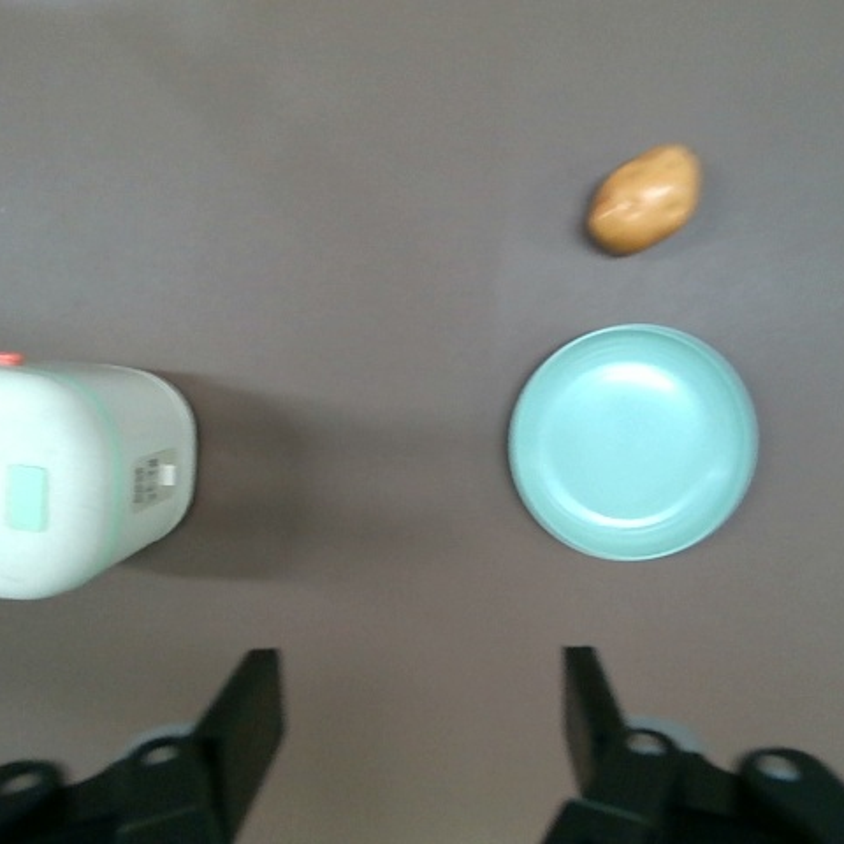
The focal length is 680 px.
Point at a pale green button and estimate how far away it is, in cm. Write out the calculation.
Position in the image: (27, 514)
Edges: (27, 466), (27, 530)
Size in pixels = 530 - 466 = 64 px
Actual size ≈ 4.3 cm
Distance = focal length · actual size / size in pixels = 680 · 4.3 / 64 = 45.7 cm
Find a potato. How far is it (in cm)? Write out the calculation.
Position in the image: (647, 197)
Edges: (589, 232), (699, 169)
Size in pixels = √((699 - 589)² + (232 - 169)²) = 127 px
Actual size ≈ 9.4 cm
Distance = focal length · actual size / size in pixels = 680 · 9.4 / 127 = 50.3 cm
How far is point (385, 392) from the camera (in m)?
0.600
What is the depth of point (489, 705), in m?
0.622
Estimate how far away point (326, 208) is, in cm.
58.6
